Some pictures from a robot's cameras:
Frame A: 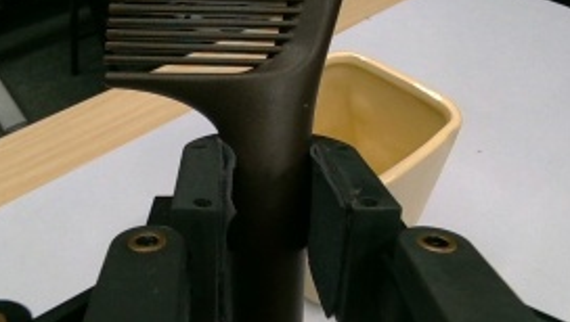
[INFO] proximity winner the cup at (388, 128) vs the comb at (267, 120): the comb
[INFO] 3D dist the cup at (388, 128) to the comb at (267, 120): 7in
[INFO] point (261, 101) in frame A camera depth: 4in
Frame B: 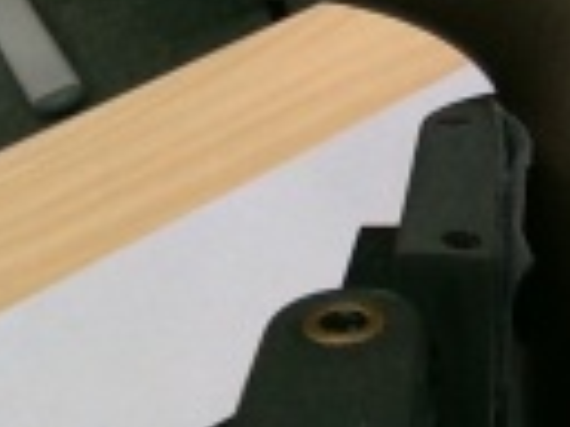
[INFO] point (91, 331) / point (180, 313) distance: 1in
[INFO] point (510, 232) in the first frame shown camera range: 12in
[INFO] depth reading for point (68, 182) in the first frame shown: 12in
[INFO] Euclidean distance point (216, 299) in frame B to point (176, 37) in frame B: 48in
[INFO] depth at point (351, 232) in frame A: 3in
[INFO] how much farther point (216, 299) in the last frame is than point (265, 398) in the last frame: 10in
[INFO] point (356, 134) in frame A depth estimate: 11in
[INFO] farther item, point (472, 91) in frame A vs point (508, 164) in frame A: point (472, 91) in frame A
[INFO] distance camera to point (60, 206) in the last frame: 15in
